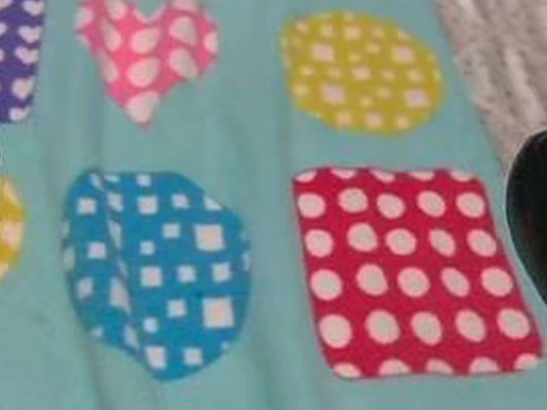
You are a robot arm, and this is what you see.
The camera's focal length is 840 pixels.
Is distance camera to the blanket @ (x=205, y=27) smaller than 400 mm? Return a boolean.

False

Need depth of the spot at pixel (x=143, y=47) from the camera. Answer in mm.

Approximately 590 mm

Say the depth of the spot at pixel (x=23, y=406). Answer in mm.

Approximately 410 mm

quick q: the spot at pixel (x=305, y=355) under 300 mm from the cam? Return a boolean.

False

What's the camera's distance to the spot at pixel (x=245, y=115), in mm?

Approximately 569 mm

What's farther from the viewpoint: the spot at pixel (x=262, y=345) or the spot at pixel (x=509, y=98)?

The spot at pixel (x=509, y=98)

